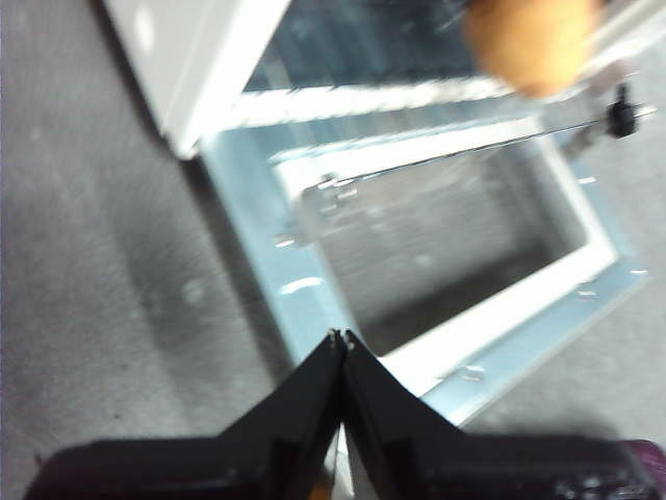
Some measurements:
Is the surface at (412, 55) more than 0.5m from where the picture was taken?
no

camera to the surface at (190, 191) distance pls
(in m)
0.241m

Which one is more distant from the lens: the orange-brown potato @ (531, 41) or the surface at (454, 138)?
the surface at (454, 138)

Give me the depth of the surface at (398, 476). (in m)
0.061m

